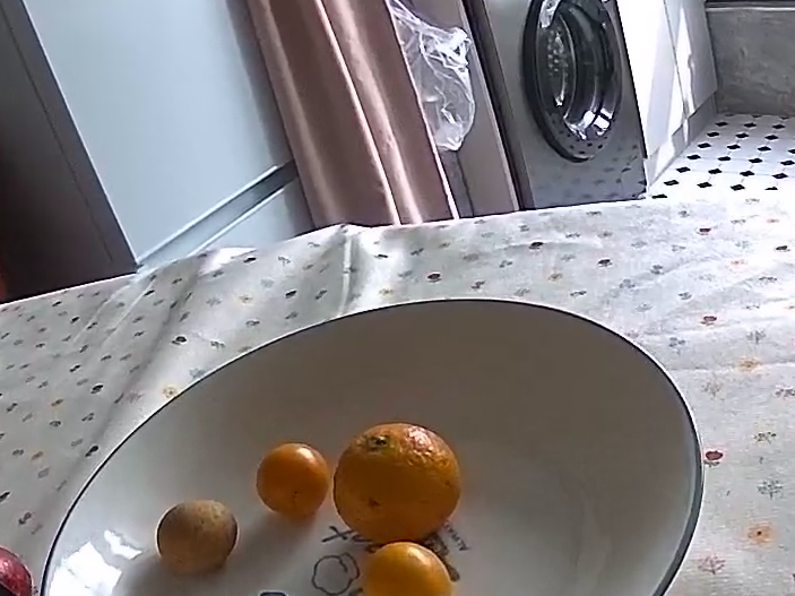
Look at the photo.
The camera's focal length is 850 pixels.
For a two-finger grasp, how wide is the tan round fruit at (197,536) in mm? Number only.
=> 28
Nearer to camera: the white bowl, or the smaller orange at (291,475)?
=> white bowl
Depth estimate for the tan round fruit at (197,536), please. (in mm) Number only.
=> 279
